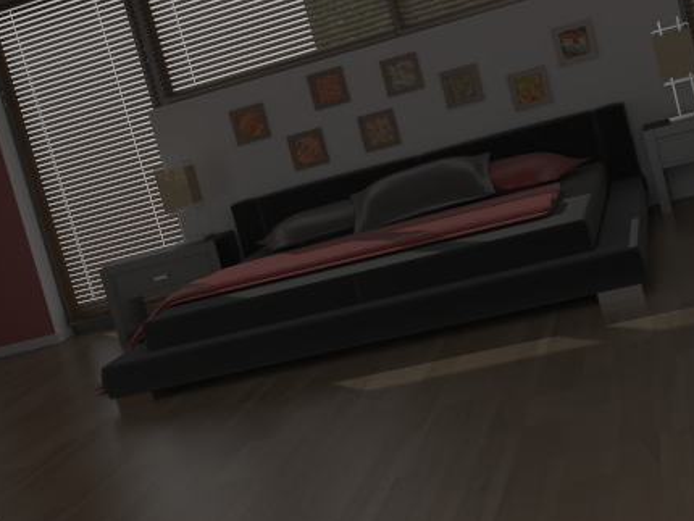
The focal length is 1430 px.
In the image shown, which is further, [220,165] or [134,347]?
[220,165]

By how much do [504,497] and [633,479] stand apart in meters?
0.30

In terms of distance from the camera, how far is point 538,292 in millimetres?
5398

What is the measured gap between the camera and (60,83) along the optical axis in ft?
28.0

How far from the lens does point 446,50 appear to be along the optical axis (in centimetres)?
776

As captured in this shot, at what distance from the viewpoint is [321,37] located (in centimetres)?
815

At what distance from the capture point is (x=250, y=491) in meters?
4.02

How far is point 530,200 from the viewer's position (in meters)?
6.10

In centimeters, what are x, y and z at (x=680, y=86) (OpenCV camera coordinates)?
(169, -89, 756)

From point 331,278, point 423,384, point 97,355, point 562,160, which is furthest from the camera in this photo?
point 97,355

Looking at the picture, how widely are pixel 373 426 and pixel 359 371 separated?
0.92 metres

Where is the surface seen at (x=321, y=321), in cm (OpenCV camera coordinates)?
(-10, 24, 559)

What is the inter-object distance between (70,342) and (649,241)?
11.8 feet

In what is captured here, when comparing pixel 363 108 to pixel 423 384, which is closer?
pixel 423 384

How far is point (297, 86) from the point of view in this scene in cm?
795

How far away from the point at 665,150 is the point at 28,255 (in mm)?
3763

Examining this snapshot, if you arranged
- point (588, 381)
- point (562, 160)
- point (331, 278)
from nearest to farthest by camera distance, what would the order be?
point (588, 381) → point (331, 278) → point (562, 160)

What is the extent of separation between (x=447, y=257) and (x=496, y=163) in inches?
69.6

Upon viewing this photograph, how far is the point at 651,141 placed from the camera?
7.20 m

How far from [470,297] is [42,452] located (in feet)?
5.66

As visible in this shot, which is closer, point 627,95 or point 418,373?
point 418,373

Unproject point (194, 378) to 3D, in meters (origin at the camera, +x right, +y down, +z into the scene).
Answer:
(-0.61, 0.48, 5.74)

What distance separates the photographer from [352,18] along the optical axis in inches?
322
